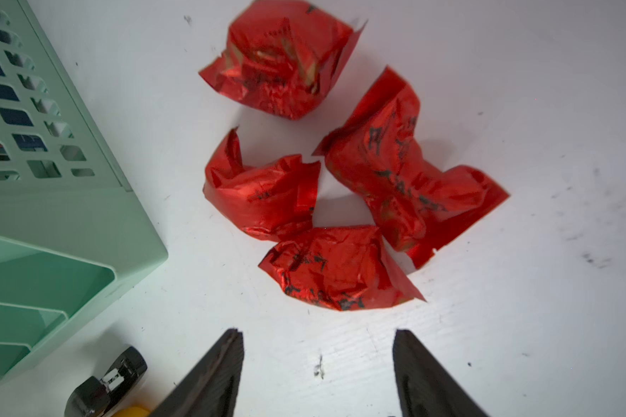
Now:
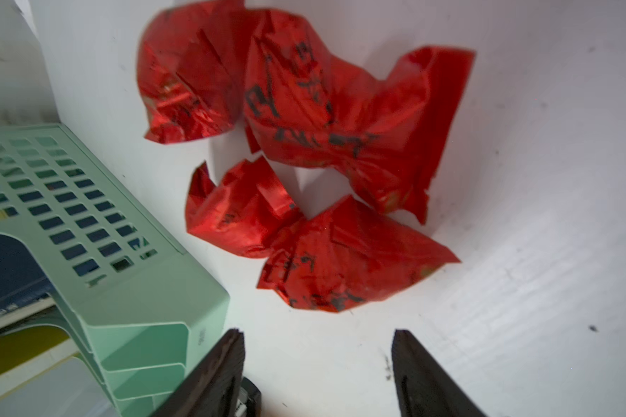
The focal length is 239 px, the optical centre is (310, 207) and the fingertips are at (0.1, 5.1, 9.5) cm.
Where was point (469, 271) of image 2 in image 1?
[416, 309]
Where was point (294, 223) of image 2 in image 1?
[302, 222]
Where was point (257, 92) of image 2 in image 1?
[378, 132]
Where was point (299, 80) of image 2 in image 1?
[398, 138]
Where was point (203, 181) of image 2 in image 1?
[233, 146]
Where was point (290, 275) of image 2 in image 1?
[301, 267]
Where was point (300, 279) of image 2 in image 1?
[309, 274]
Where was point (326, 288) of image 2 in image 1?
[336, 289]
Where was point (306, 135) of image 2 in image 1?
[391, 178]
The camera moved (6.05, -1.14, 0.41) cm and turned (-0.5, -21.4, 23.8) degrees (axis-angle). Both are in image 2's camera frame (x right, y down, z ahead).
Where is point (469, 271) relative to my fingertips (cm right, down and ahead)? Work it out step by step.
In image 1: (416, 309)
Lens distortion: small
Corrected for the turn = (416, 309) rotated by (0.5, 21.4, -23.8) degrees = (598, 250)
Disparity in x = 598 - 469 = 129 px
Pixels from centre = 598 - 310 = 288 px
Depth = (focal length · move right - pixels from centre · move ahead) / disparity = (239 · 6.05 - 288 · 0.41) / 129 = (1445.95 - 118.08) / 129 = 1327.87 / 129 = 10.3 cm
Right of the camera ≈ 6.9 cm
Down from the camera ≈ 2.6 cm
From the fingertips = (right, down, depth) - fingertips = (6.9, 2.6, 10.3) - (0.1, 5.1, 9.5) = (6.8, -2.5, 0.8) cm
Between the fingers? no
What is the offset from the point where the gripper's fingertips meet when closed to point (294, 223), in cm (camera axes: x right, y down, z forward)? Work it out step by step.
In image 1: (302, 222)
Lens distortion: small
Corrected for the turn = (302, 222) rotated by (0.5, 21.4, -23.8) degrees = (399, 204)
Disparity in x = 399 - 294 = 105 px
Pixels from centre = 399 - 310 = 89 px
Depth = (focal length · move right - pixels from centre · move ahead) / disparity = (239 · 6.05 - 89 · 0.41) / 105 = (1445.95 - 36.49) / 105 = 1409.46 / 105 = 13.4 cm
Right of the camera = (x - centre x) · depth / focal length = (294 - 310) · 13.4 / 239 = -0.9 cm
Down from the camera = (y - centre y) · depth / focal length = (223 - 207) · 13.4 / 239 = 0.9 cm
From the fingertips = (right, down, depth) - fingertips = (-0.9, 0.9, 13.4) - (0.1, 5.1, 9.5) = (-1.0, -4.2, 3.9) cm
Between the fingers? no
